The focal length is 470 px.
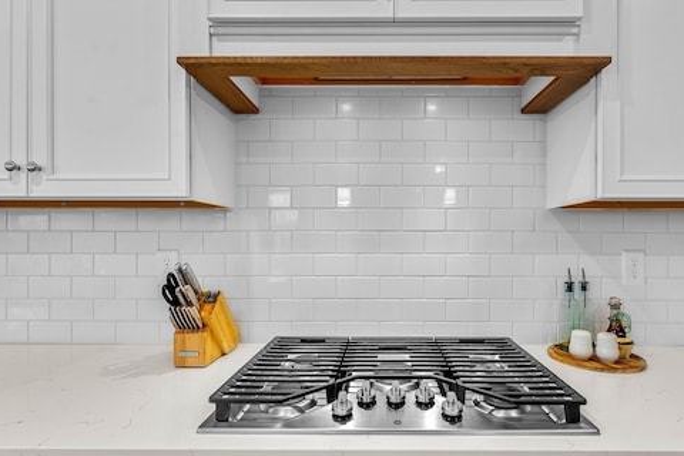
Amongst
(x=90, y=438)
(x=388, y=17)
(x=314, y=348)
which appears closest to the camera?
(x=90, y=438)

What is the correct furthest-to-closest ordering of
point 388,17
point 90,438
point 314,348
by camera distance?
1. point 314,348
2. point 388,17
3. point 90,438

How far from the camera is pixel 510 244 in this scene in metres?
1.67

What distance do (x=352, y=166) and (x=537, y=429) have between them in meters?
1.08

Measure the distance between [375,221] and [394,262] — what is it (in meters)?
0.17

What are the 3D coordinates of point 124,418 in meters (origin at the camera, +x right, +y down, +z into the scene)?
(-0.50, 0.44, 1.12)

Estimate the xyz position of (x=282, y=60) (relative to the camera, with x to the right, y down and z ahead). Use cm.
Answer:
(-16, -45, 129)

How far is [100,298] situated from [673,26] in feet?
6.71

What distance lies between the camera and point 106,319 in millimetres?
1792

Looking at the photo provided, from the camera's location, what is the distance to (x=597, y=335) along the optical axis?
148 cm

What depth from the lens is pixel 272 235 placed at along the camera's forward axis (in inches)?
69.0

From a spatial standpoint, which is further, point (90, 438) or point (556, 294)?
point (556, 294)

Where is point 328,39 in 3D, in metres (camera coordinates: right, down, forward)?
(-0.03, -0.51, 1.30)

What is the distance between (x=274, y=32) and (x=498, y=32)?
605 millimetres

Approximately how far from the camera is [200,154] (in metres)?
1.44

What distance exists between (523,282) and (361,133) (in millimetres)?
810

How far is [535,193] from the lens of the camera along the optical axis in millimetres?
1664

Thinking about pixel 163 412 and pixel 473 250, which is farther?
pixel 473 250

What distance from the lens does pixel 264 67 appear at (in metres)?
1.33

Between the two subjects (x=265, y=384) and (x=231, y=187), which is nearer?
(x=265, y=384)

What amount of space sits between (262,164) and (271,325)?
594 mm

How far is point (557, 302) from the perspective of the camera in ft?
5.43

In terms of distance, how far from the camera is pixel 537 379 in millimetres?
1179
